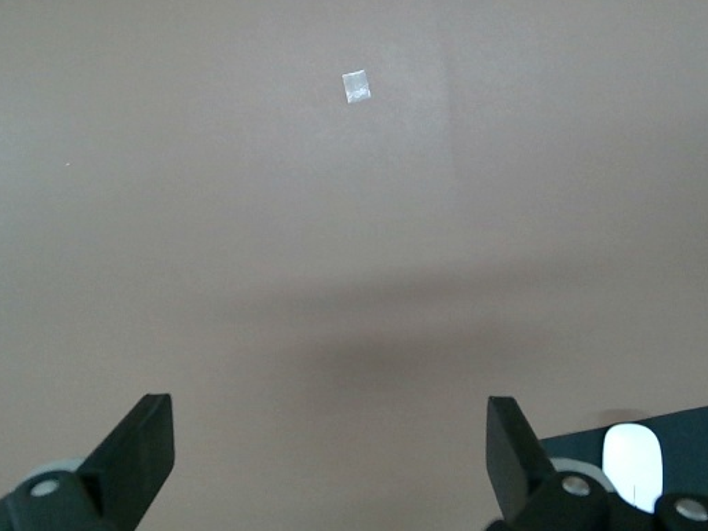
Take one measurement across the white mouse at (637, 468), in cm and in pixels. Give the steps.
Actual size ≈ 5.9 cm
Endpoints: (602, 468), (661, 468)
Size in pixels = 661 - 602 = 59 px
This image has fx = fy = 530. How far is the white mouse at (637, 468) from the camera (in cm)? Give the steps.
Distance = focal length × actual size / size in pixels = 530 × 5.9 / 59 = 53.0 cm
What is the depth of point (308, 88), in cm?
55.3
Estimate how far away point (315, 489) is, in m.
0.59
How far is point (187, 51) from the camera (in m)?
0.56
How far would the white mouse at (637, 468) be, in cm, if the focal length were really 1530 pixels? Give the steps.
Distance = focal length × actual size / size in pixels = 1530 × 5.9 / 59 = 153.0 cm
